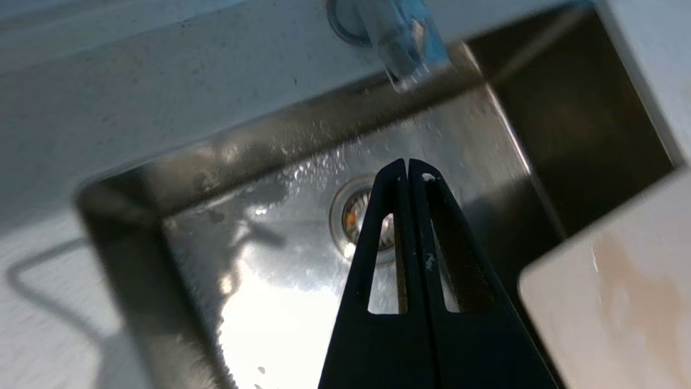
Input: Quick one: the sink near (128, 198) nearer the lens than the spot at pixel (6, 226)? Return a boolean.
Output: False
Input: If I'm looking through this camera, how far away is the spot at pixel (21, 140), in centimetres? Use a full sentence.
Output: The camera sees the spot at pixel (21, 140) at a depth of 34.3 centimetres.
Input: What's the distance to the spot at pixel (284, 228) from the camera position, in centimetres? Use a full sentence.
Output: From the viewpoint of this photo, the spot at pixel (284, 228) is 58.4 centimetres away.
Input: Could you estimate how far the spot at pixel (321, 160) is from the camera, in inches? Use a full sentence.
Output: The estimated depth of the spot at pixel (321, 160) from the camera is 23.5 inches.
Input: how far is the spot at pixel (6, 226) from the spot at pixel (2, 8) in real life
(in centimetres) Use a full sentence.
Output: The vector from the spot at pixel (2, 8) to the spot at pixel (6, 226) has a length of 14.4 centimetres.
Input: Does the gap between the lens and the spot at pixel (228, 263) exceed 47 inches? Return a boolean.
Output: False
